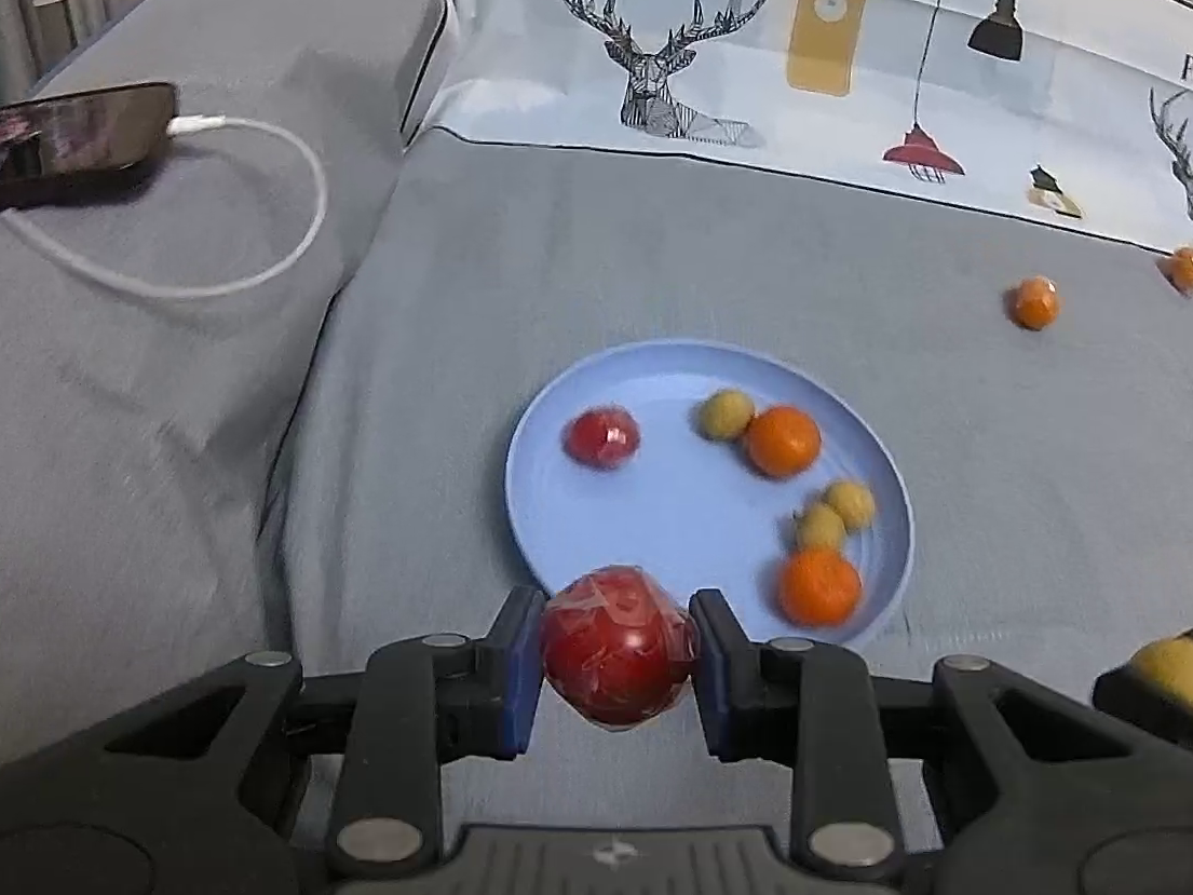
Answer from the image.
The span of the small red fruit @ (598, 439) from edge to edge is 3.4 centimetres.
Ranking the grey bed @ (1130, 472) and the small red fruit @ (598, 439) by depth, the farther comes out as the grey bed.
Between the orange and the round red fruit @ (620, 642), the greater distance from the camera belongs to the orange.
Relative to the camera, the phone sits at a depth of 24.1 centimetres.
